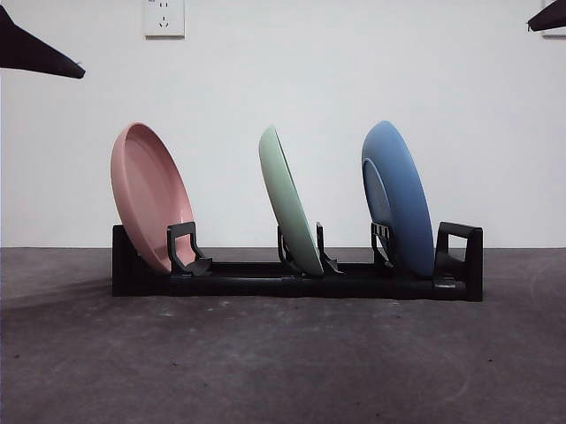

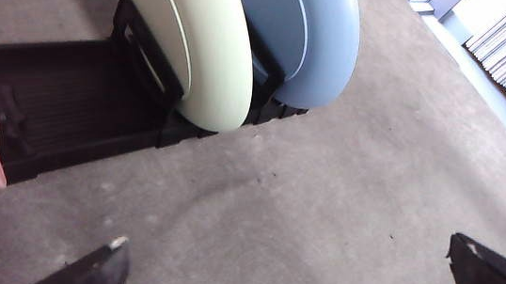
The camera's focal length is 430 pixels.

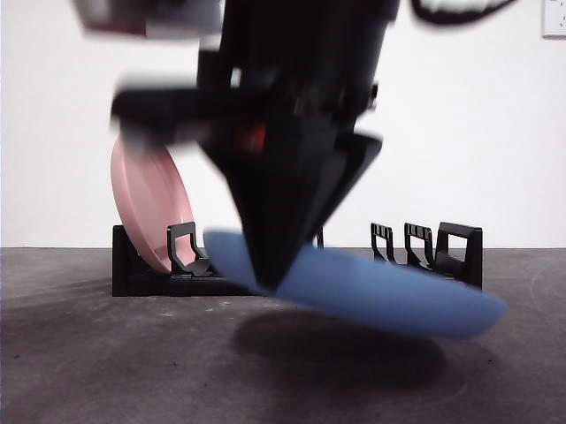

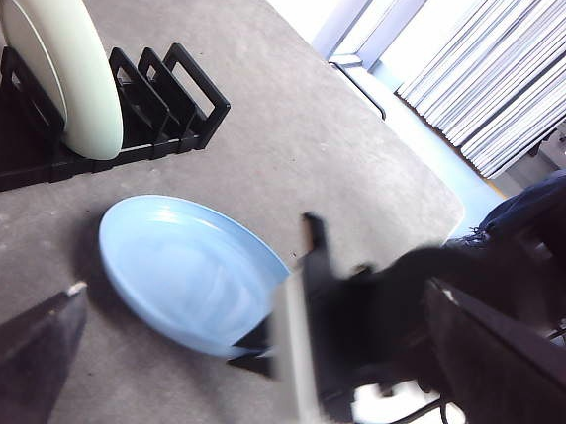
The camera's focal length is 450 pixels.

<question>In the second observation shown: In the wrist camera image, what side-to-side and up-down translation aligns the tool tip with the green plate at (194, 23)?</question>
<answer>Correction is 6.4 centimeters to the left and 4.8 centimeters up.</answer>
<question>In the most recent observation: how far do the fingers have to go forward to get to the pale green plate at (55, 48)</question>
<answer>24.7 centimeters in the pointing direction.</answer>
